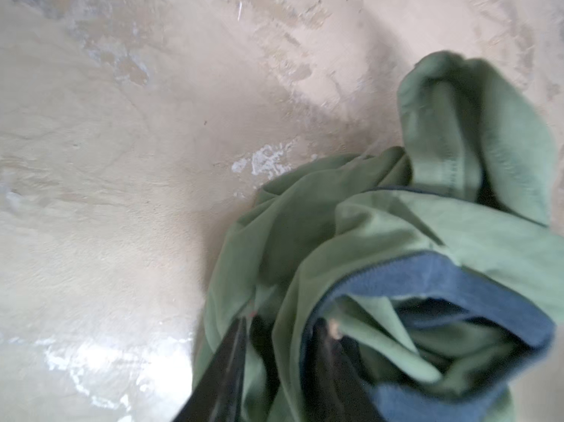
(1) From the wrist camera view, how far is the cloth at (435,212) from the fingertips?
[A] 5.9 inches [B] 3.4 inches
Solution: [B] 3.4 inches
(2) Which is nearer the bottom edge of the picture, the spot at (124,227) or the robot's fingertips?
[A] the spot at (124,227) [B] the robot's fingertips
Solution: [B] the robot's fingertips
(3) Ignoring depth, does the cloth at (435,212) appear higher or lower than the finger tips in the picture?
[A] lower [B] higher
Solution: [B] higher
